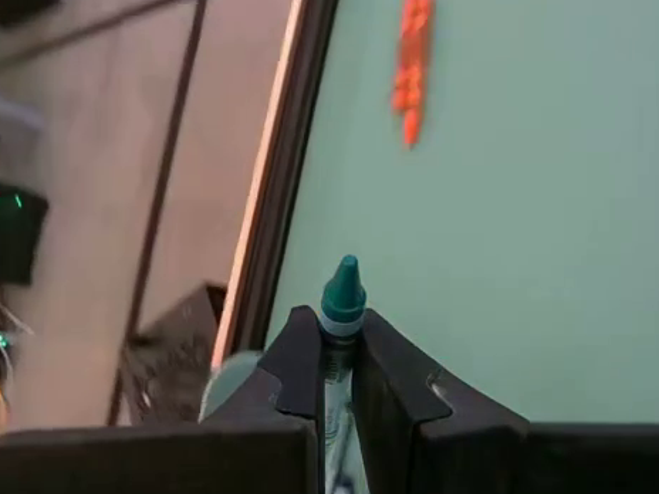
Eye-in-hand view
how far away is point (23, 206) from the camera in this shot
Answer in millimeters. 2018 mm
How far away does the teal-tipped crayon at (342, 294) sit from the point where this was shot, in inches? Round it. 3 in
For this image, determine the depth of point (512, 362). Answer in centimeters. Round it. 20 cm
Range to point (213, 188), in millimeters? 1461 mm
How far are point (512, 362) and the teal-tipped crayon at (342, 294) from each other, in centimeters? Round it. 14 cm
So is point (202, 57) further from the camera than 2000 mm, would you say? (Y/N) N
